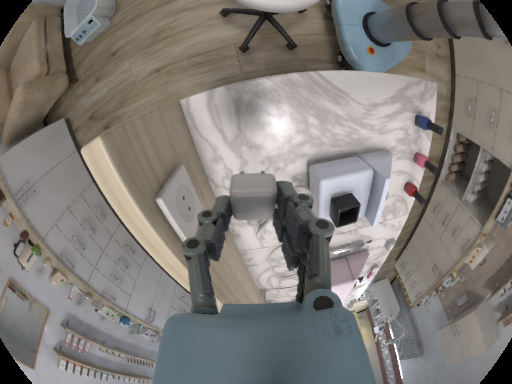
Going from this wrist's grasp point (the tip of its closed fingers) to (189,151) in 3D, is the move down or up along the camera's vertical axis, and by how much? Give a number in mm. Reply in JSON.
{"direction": "up", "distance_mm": 84}

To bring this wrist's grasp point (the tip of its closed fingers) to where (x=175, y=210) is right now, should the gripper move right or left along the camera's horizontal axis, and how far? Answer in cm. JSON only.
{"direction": "left", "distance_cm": 9.5}

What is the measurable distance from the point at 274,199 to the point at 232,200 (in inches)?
1.22

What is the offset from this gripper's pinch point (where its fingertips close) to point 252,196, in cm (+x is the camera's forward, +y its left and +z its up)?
(-1.9, 0.0, 1.1)

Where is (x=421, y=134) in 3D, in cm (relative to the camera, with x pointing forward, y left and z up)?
(28.6, -40.9, 14.2)

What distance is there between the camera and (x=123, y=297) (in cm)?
113.1

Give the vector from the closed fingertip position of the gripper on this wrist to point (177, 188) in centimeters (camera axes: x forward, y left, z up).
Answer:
(6.7, 9.8, 1.9)

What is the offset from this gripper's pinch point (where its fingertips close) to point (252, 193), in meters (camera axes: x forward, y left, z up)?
(-0.020, 0.000, 0.013)

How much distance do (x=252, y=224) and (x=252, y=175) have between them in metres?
0.05

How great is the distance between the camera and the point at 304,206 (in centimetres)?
11.1

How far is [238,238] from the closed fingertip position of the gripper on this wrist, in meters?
0.34

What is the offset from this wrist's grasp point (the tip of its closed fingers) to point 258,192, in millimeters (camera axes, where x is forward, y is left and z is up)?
(-20, -4, 14)

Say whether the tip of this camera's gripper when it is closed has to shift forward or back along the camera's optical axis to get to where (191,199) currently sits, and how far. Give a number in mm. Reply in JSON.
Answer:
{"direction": "forward", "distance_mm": 101}

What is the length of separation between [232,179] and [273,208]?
0.04 m

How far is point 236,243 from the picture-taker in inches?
18.89

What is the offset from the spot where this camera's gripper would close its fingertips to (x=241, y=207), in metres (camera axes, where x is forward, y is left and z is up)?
(-0.010, 0.009, 0.003)

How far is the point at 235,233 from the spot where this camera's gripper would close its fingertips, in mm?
328

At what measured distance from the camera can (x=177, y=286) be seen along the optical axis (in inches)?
81.11

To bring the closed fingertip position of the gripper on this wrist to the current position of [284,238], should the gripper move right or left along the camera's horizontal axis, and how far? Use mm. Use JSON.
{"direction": "right", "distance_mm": 22}

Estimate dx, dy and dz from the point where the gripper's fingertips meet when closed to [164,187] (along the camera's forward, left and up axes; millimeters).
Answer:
(44, 105, 20)
